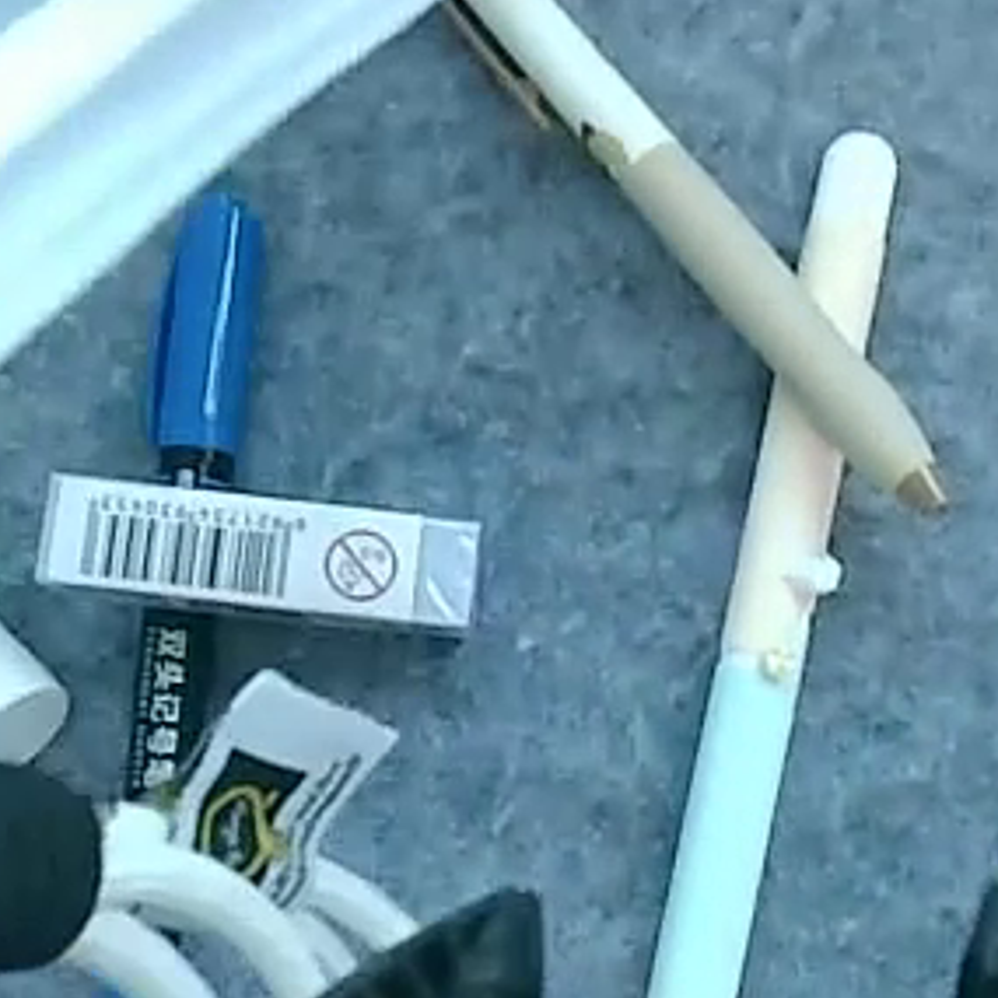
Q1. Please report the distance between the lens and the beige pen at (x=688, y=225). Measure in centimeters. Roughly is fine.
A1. 22

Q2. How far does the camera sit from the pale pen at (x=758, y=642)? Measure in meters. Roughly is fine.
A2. 0.22

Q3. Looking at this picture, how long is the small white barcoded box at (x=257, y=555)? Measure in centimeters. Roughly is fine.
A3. 6

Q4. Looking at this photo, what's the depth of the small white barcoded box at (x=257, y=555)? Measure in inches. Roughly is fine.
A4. 9

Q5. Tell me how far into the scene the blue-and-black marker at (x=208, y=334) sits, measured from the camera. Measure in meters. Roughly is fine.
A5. 0.24

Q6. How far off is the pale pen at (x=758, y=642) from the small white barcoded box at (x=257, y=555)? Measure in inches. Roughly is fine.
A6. 3

